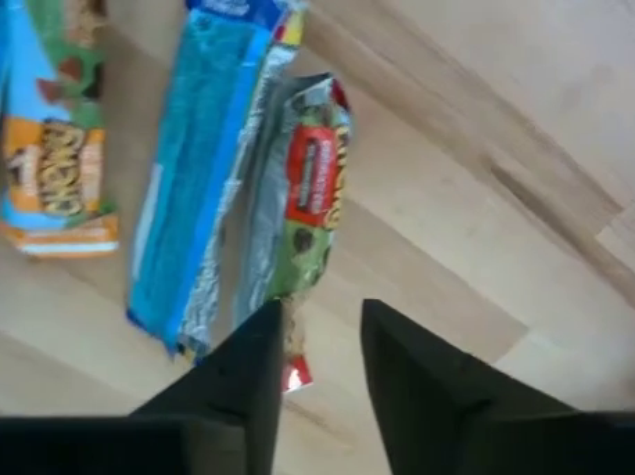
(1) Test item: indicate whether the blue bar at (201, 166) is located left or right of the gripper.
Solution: left
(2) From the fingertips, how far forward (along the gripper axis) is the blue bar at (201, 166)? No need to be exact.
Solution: 44 mm
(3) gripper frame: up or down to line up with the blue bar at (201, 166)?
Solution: up
